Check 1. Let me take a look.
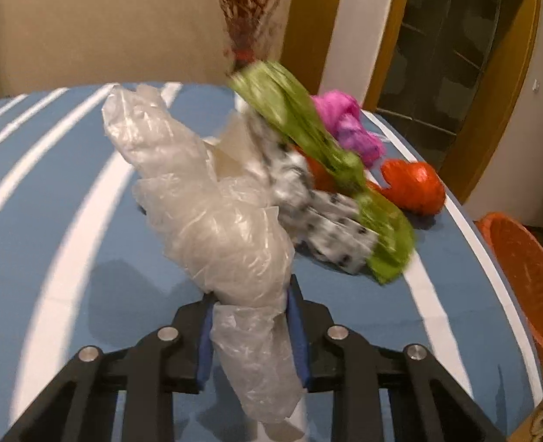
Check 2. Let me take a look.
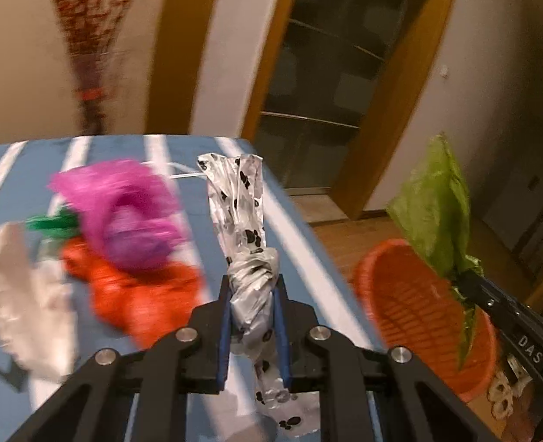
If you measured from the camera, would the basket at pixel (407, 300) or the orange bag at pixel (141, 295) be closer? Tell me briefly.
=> That's the orange bag.
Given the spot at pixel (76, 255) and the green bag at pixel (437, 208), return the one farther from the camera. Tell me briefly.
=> It would be the spot at pixel (76, 255).
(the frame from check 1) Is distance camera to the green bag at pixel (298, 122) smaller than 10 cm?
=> No.
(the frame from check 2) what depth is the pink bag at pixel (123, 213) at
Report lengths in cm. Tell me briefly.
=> Depth: 17.1 cm.
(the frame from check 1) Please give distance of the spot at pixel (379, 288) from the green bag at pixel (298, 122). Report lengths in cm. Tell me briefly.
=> Around 13.2 cm.
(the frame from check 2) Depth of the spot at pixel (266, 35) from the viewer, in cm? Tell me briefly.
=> 74.7 cm or so.
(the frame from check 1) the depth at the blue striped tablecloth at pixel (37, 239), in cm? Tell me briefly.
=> Close to 14.5 cm.
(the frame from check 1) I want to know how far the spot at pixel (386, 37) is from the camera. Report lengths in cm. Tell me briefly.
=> It's 74.6 cm away.
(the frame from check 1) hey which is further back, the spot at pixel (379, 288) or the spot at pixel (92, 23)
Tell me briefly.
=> The spot at pixel (92, 23).
